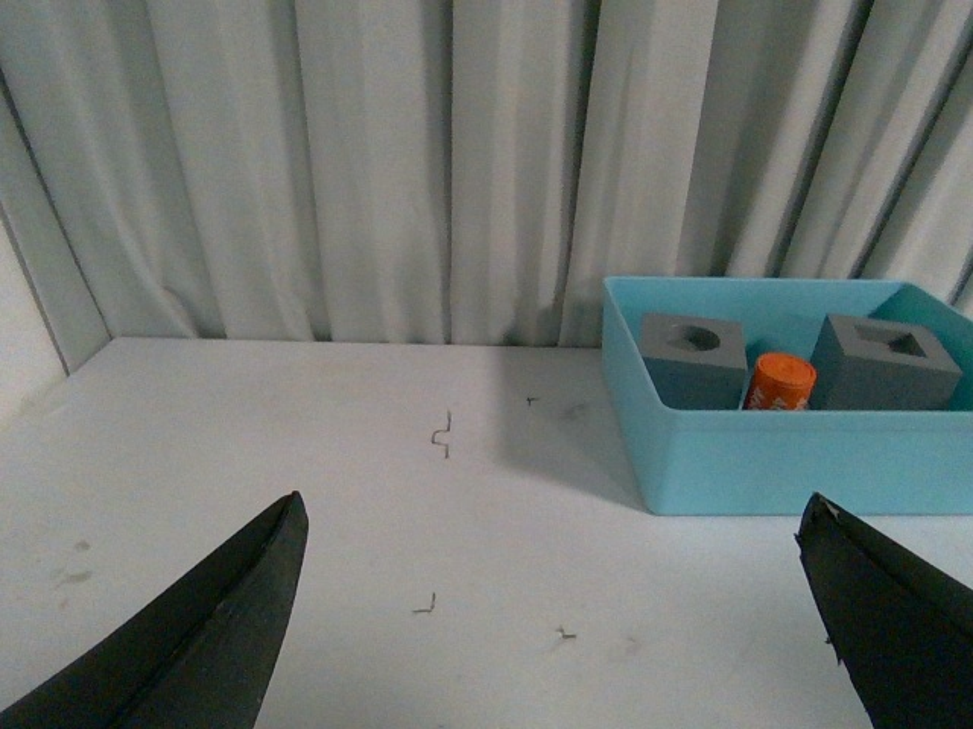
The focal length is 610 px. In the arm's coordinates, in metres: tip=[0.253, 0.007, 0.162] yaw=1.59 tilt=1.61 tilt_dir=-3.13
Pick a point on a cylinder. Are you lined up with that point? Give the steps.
Cylinder: pixel (780, 380)
Spot straight below the gripper: below the picture
Error right in the picture: about 0.237 m
Error up in the picture: about 0.346 m
Picture right, in the arm's axes = (cos(yaw), sin(yaw)) = (cos(1.59), sin(1.59)) = (-0.019, 1.000)
Picture up, in the arm's axes = (-sin(yaw), cos(yaw)) = (-1.000, -0.019)
Move = error right * picture right + error up * picture up = 0.237 * (-0.019, 1.000) + 0.346 * (-1.000, -0.019) = (-0.351, 0.230) m
Goal = tip + move = (0.253, 0.007) + (-0.351, 0.230) = (-0.098, 0.237) m
Length of the move = sqrt((-0.351)^2 + 0.230^2) = 0.420 m
Lined up (within 0.02 m)? 0.420 >= 0.02, so no
